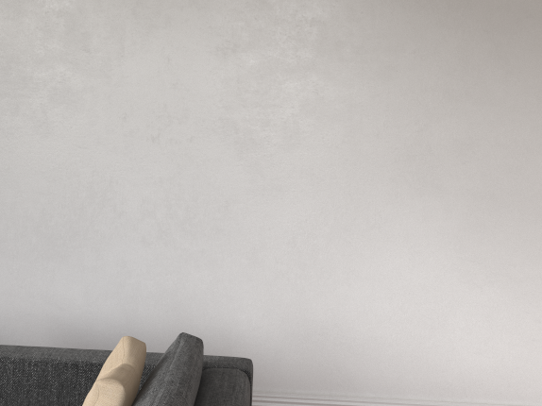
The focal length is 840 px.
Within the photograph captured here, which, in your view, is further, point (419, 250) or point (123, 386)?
point (419, 250)

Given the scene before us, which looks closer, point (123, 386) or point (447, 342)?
point (123, 386)

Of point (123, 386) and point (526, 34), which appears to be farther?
point (526, 34)

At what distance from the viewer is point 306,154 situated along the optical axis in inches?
166

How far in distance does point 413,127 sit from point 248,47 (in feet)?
2.99

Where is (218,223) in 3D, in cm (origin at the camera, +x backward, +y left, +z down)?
(-422, 27, 10)

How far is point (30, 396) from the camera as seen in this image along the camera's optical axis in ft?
10.4

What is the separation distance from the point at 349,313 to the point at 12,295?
1.72 m

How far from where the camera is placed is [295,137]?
13.8 ft

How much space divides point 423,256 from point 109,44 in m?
1.90

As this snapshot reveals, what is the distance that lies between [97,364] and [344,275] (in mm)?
1512

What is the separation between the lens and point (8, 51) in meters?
4.16

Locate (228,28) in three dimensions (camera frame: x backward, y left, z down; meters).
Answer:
(-4.15, 0.21, -0.87)

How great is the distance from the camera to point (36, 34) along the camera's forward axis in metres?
4.15

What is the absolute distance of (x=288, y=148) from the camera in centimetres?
420

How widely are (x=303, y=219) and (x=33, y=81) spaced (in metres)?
1.53

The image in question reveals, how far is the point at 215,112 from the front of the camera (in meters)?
4.19

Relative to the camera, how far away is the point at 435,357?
4.28 meters

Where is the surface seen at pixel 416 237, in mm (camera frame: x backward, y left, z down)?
(-4236, -727, 170)

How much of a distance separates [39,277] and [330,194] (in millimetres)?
1542

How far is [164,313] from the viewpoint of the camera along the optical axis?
14.0 ft
